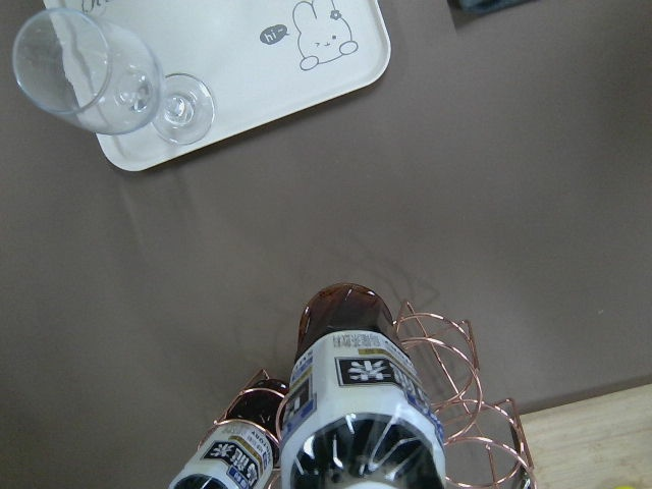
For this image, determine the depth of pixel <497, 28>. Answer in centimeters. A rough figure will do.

roughly 45 cm

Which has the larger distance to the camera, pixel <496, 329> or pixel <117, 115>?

pixel <496, 329>

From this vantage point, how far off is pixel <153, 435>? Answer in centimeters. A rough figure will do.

roughly 53 cm

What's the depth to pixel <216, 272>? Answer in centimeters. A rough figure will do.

roughly 50 cm

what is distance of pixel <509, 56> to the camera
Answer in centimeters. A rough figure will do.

roughly 46 cm

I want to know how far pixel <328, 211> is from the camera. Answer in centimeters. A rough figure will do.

roughly 49 cm

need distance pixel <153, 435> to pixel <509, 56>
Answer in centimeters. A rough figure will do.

roughly 55 cm

